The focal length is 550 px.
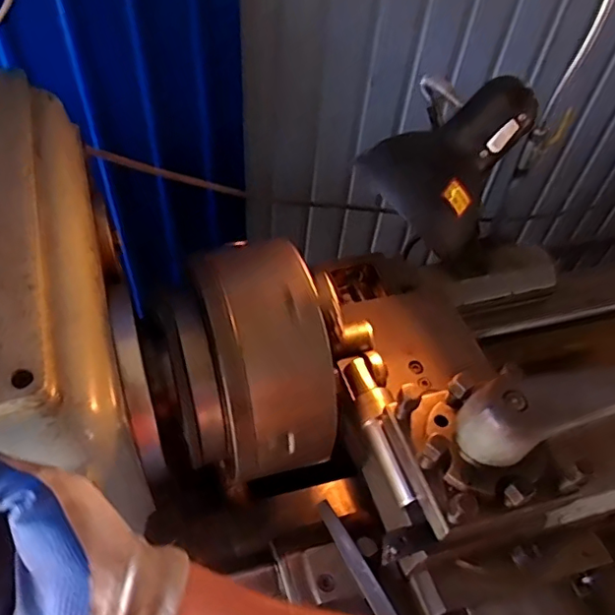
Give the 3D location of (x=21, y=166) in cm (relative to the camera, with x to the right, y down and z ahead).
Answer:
(-27.7, -13.2, 52.8)

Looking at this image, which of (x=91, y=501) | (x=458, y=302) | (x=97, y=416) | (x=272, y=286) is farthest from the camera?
(x=458, y=302)

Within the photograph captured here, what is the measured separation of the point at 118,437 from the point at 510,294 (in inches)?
27.93

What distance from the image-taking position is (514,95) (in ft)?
1.711

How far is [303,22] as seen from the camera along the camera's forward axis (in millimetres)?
1313

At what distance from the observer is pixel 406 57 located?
56.73 inches

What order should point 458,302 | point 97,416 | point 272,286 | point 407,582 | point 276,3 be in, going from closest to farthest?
1. point 97,416
2. point 272,286
3. point 407,582
4. point 458,302
5. point 276,3

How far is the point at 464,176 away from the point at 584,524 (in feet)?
1.261

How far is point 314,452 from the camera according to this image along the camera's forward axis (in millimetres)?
517

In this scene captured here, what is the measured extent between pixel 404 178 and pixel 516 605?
0.441 meters

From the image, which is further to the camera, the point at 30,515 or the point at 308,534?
the point at 308,534

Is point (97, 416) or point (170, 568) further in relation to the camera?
point (97, 416)

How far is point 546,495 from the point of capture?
0.482 metres

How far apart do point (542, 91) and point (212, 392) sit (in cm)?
158.1

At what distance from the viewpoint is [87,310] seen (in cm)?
46.3

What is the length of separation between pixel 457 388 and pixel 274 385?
0.169 metres

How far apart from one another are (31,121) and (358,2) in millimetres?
940

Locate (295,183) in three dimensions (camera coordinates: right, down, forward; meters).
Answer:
(-0.041, -0.322, 1.556)

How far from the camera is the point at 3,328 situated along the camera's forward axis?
1.262ft

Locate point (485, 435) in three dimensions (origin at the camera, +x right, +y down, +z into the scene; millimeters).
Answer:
(139, 104, 446)

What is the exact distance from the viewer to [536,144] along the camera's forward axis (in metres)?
0.880

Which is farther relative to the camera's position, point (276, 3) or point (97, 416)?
point (276, 3)

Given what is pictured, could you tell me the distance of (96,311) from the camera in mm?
473
